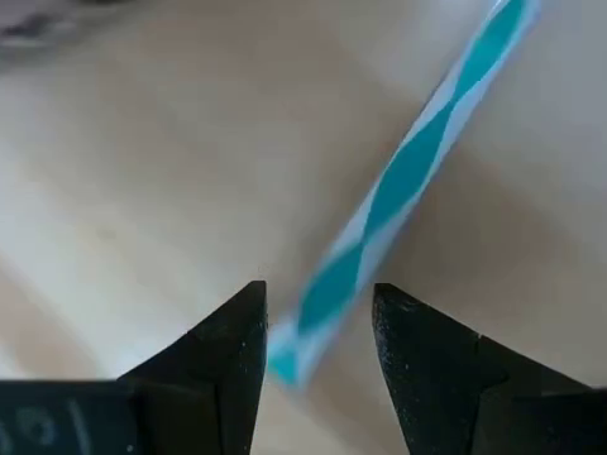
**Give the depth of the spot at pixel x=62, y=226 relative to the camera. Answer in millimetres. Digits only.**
139

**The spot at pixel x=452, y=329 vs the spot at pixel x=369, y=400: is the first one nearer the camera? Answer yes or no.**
yes

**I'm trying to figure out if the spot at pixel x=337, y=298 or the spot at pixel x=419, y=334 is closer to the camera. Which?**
spot at pixel x=419, y=334

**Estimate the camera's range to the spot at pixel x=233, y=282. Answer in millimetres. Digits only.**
125

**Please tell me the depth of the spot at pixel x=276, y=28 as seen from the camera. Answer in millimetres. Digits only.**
104

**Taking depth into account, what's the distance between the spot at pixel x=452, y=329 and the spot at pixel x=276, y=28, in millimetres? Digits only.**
83

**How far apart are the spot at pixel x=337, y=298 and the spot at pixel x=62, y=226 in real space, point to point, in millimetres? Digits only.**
99

